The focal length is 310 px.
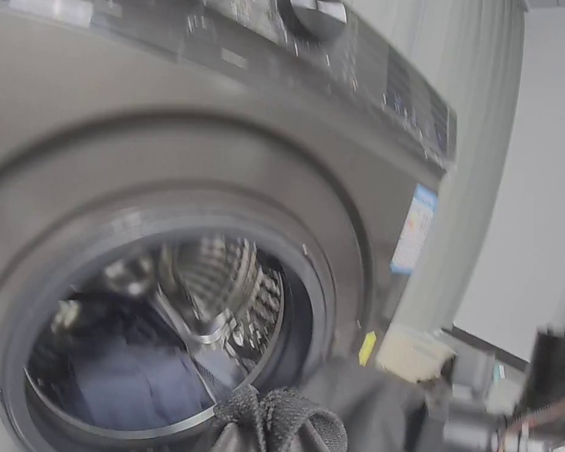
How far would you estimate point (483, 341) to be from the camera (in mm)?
2070

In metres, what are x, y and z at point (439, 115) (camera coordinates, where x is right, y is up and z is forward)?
(0.201, 0.143, 0.371)

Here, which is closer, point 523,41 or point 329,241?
point 329,241

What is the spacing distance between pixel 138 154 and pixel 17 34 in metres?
0.103

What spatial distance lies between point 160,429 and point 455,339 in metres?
2.473

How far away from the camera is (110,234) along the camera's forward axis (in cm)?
18.7

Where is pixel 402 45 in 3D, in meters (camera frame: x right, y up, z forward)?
(0.482, 0.722, 1.126)

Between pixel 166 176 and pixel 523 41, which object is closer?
pixel 166 176

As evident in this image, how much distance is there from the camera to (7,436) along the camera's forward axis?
0.535ft

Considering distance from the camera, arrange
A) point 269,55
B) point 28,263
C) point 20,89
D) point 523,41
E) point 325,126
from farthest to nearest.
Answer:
point 523,41 > point 325,126 > point 269,55 > point 28,263 > point 20,89

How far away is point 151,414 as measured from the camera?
36.0 centimetres

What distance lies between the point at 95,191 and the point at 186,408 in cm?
35.0

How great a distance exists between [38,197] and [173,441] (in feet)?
1.105

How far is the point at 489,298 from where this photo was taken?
6.874 feet

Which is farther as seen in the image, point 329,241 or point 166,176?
point 329,241

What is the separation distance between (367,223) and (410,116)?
125 millimetres

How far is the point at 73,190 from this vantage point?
0.171 metres

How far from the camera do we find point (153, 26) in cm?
16.2

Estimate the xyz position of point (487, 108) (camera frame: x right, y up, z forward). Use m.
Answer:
(1.326, 0.764, 1.770)

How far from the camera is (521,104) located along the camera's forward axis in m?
2.076

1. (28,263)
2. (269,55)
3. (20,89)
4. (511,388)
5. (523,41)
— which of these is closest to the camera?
(20,89)

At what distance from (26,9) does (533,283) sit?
8.815 feet

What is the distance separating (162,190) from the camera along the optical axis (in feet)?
0.681
